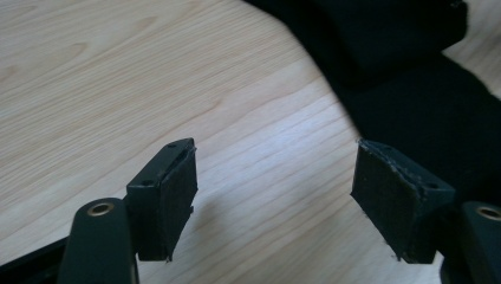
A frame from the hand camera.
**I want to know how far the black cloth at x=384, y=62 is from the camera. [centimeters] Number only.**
14.9

